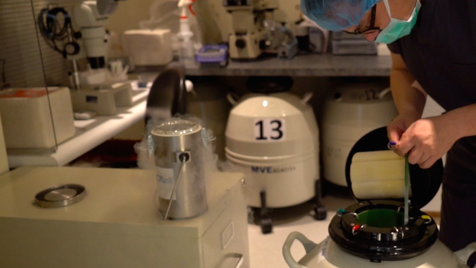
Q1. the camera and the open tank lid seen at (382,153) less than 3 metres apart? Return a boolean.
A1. true

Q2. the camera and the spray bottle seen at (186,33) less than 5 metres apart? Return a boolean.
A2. true

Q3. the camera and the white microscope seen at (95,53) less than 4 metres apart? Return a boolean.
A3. true

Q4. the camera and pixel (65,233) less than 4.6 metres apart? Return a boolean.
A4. true

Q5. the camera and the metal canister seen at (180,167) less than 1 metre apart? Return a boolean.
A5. false

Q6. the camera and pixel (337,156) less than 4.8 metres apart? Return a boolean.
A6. true

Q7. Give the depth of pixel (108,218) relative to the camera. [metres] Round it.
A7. around 1.9 metres

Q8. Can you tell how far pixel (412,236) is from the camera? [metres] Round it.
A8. around 1.8 metres

